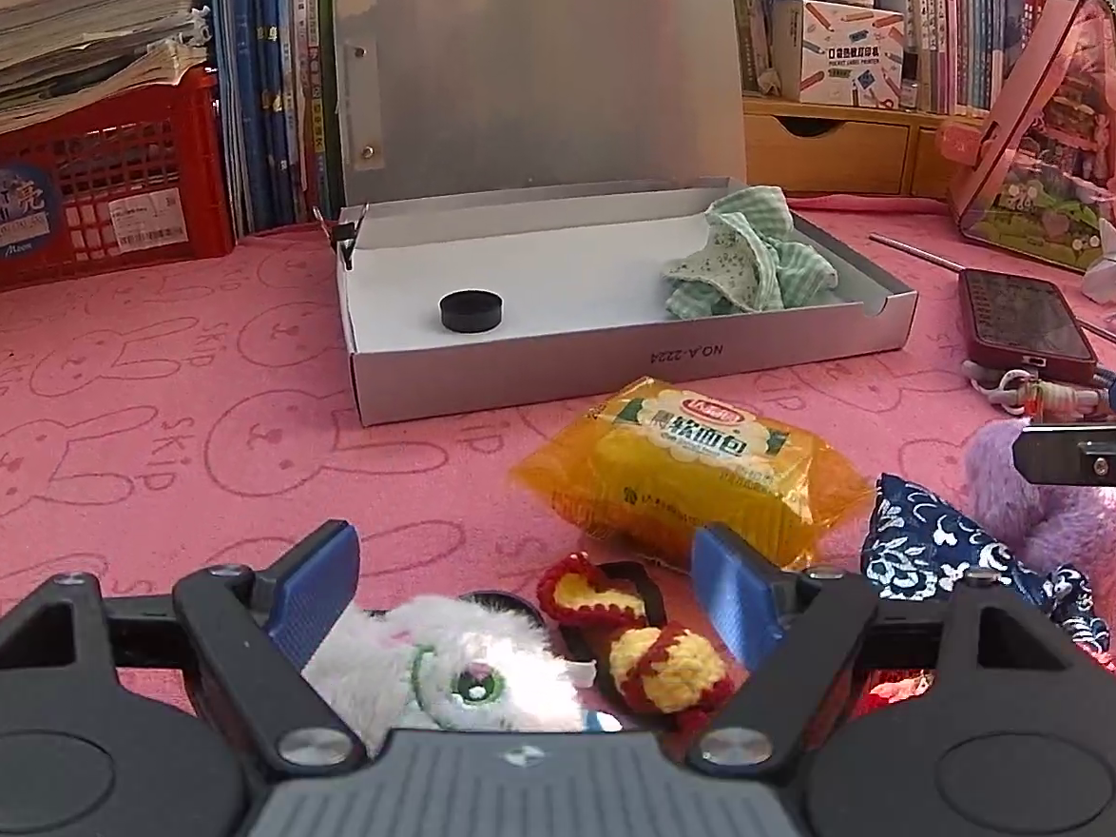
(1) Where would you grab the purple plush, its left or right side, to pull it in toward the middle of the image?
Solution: left
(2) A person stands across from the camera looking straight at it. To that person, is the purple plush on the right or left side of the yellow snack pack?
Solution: left
